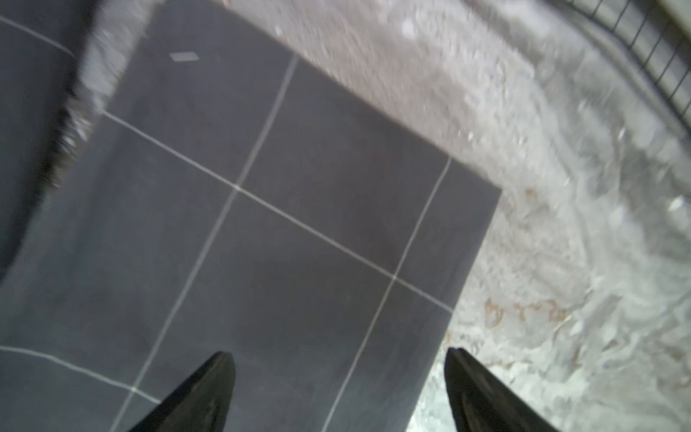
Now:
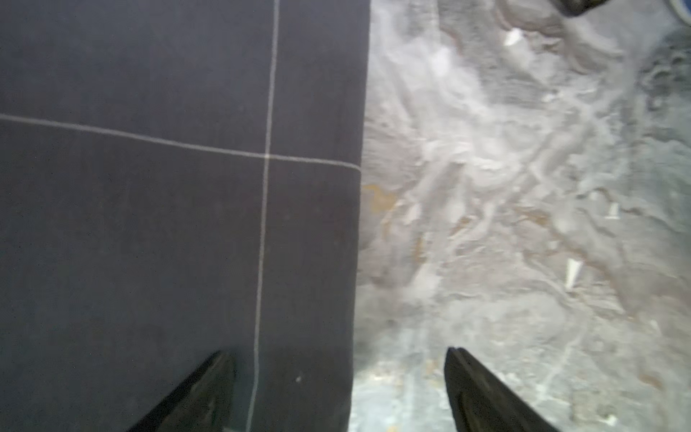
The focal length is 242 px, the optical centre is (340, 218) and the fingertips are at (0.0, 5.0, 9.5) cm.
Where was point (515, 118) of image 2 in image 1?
[666, 269]
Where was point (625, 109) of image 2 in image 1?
out of view
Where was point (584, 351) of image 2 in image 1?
out of view
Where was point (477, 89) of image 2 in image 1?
[640, 242]
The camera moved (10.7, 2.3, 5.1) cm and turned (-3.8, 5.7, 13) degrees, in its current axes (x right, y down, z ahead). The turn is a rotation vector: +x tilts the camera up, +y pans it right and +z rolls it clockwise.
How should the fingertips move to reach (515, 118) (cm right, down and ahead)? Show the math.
Match in image 1: (666, 269)
Lens distortion: small
Corrected for the turn = (666, 269) rotated by (3.8, -5.7, -13) degrees = (607, 185)
Parallax in x = 607 - 515 = 92 px
Pixels from centre = 607 - 340 = 267 px
Depth = (focal length * move right - pixels from centre * move ahead) / parallax = (242 * 10.7 - 267 * 5.1) / 92 = (2589.4 - 1361.7) / 92 = 1227.7 / 92 = 13.3 cm
Right of the camera ~ 9.6 cm
Down from the camera ~ -5.2 cm
Offset = (right, down, depth) - fingertips = (9.6, -5.2, 13.3) - (0.0, 5.0, 9.5) = (9.6, -10.2, 3.8) cm
Between the fingers? no
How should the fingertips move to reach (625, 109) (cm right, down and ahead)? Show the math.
Match in image 1: out of view, so can't triangulate
Depth by eye ~ 14.9 cm
Right of the camera ~ 17.6 cm
Down from the camera ~ -6.3 cm
Offset = (right, down, depth) - fingertips = (17.6, -6.3, 14.9) - (0.0, 5.0, 9.5) = (17.6, -11.3, 5.4) cm
Between the fingers? no
